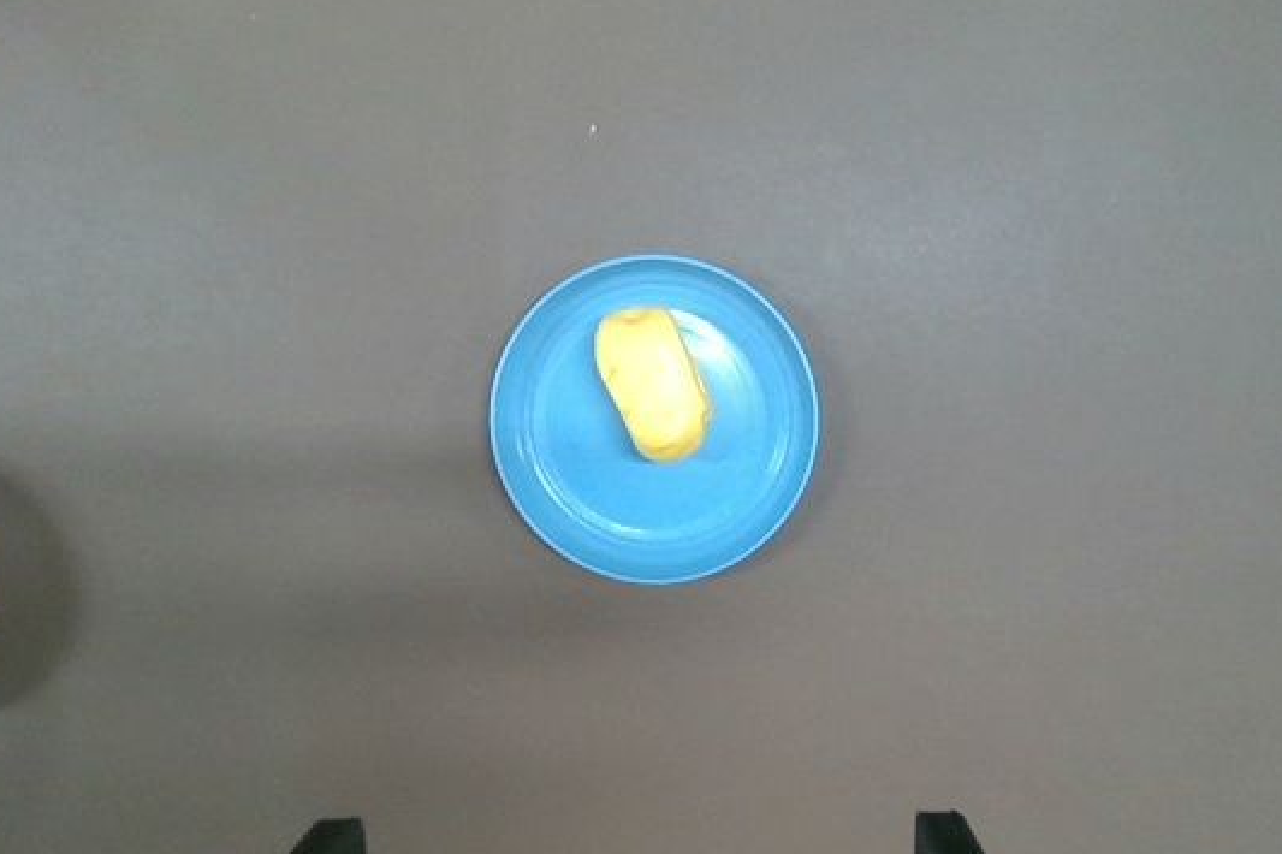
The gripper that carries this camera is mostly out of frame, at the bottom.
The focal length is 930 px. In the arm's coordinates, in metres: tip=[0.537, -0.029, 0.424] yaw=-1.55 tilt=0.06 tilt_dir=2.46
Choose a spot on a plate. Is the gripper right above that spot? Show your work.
Plate: at (746, 489)
Going straight down, the gripper lands at: (704, 479)
Error right in the image ≈ 0.026 m
Error up in the image ≈ -0.006 m
Image right, in the arm's axes = (cos(yaw), sin(yaw)) = (cos(-1.55), sin(-1.55)) = (0.021, -1.000)
Image up, in the arm's axes = (-sin(yaw), cos(yaw)) = (1.000, 0.021)
Move = error right × image right + error up × image up = 0.026 × (0.021, -1.000) + (-0.006) × (1.000, 0.021) = (-0.005, -0.026) m
New position = tip + move = (0.537, -0.029) + (-0.005, -0.026) = (0.532, -0.055) m
Distance to move = √((-0.005)² + (-0.026)²) = 0.026 m
Lined up (within 0.02 m)? 0.026 ≥ 0.02, so no
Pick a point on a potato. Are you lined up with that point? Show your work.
Potato: at (650, 381)
Going straight down, the gripper lands at: (704, 479)
Error right in the image ≈ -0.028 m
Error up in the image ≈ 0.064 m
Image right, in the arm's axes = (cos(yaw), sin(yaw)) = (cos(-1.55), sin(-1.55)) = (0.021, -1.000)
Image up, in the arm's axes = (-sin(yaw), cos(yaw)) = (1.000, 0.021)
Move = error right × image right + error up × image up = -0.028 × (0.021, -1.000) + 0.064 × (1.000, 0.021) = (0.063, 0.029) m
New position = tip + move = (0.537, -0.029) + (0.063, 0.029) = (0.600, 0.000) m
Distance to move = √(0.063² + 0.029²) = 0.069 m
Lined up (within 0.02 m)? 0.069 ≥ 0.02, so no
